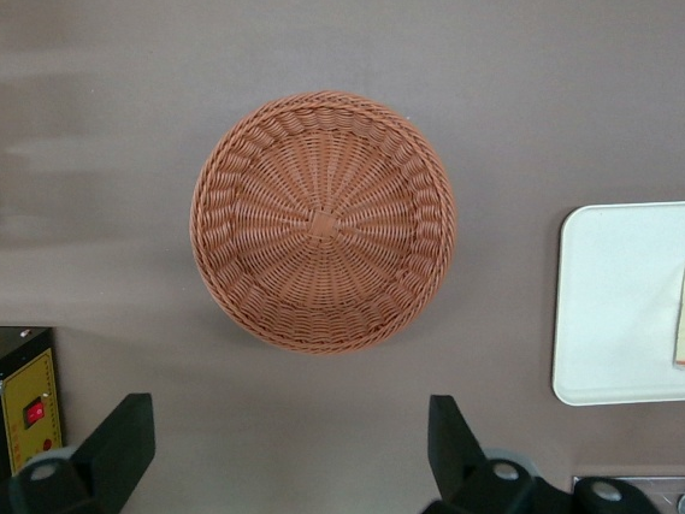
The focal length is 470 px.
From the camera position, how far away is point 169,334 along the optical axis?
0.59m

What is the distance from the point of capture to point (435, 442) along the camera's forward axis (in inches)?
5.43

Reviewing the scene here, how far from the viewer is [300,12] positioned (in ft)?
1.70

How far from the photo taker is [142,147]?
1.779ft

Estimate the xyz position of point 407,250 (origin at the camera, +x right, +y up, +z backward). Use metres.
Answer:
(0.077, 0.007, -0.563)

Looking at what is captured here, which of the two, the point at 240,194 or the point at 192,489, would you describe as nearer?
the point at 240,194

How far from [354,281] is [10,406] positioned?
1.324 feet

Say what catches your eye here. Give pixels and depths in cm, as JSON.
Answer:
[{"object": "empty basket", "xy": [323, 220], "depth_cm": 55.4}]

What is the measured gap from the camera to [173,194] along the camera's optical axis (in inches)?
21.85

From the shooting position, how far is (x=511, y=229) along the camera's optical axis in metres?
0.58

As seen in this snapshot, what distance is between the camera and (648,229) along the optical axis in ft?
1.92

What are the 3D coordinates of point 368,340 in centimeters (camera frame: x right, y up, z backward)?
(3.1, -9.7, -54.9)

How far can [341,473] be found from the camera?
644 millimetres

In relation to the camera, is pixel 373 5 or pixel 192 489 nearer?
pixel 373 5

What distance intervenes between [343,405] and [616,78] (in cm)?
52.1

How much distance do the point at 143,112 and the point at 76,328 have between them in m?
0.29

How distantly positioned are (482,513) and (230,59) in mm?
539

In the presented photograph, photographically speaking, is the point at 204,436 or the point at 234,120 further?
the point at 204,436
